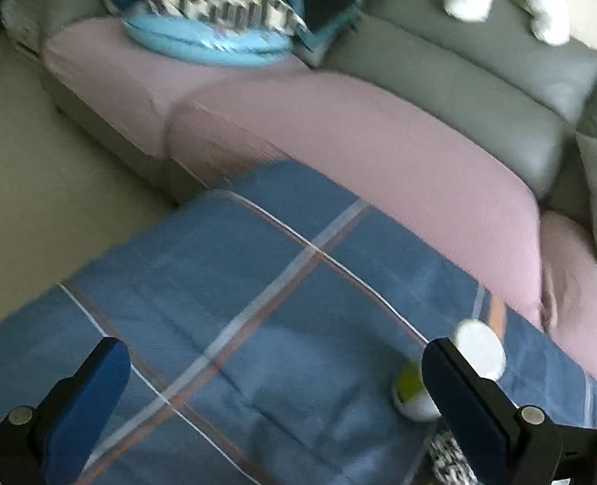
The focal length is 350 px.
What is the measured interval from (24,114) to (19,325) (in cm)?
150.7

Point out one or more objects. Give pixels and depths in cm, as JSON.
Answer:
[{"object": "blue blanket", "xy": [252, 306], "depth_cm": 30.1}]

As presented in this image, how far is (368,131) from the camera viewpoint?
0.645 metres

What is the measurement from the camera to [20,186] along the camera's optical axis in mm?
879

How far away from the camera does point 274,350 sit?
28.0 cm

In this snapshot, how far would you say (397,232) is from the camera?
0.449 metres

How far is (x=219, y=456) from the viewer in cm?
21.3

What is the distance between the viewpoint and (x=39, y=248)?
30.02 inches

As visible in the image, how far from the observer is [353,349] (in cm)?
30.4

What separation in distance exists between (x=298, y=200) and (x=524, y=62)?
2.792 feet

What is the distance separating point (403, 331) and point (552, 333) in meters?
0.331

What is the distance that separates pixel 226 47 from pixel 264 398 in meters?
0.723

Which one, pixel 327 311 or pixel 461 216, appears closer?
pixel 327 311

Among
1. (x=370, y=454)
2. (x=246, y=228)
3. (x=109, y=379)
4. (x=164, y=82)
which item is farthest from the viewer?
(x=164, y=82)

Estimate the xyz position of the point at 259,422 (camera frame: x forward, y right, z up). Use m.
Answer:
(0.239, -0.027, -0.136)

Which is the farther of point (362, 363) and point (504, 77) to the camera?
point (504, 77)

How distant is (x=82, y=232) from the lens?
2.753ft

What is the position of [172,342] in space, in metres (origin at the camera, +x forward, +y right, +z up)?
(0.259, -0.099, -0.080)
